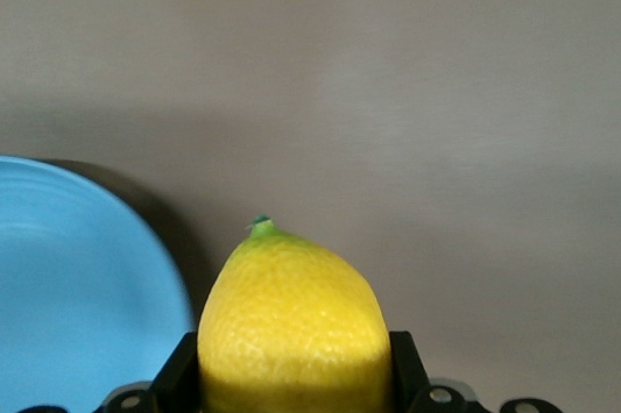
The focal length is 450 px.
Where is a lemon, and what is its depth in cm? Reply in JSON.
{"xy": [295, 364], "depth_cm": 11.8}
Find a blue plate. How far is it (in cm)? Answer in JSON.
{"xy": [72, 308], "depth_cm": 24.5}
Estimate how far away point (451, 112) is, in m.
0.264
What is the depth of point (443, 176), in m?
0.268
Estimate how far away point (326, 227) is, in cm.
26.4
